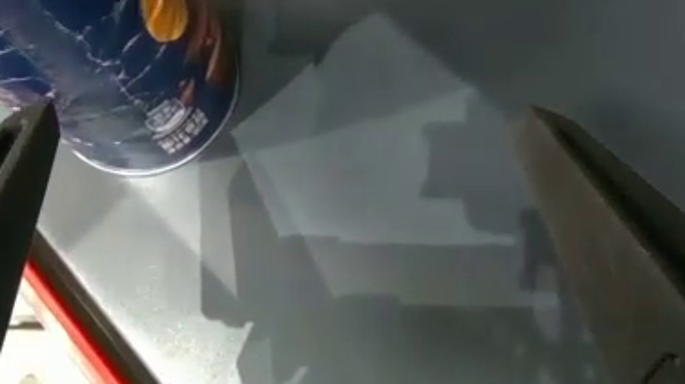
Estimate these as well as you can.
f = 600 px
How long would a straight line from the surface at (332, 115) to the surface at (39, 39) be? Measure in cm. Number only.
12.4

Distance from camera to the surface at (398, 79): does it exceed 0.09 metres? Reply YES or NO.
YES

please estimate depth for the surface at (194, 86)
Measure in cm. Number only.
17.0

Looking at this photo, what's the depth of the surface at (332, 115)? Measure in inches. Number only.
8.5

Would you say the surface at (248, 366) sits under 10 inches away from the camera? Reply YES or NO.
YES

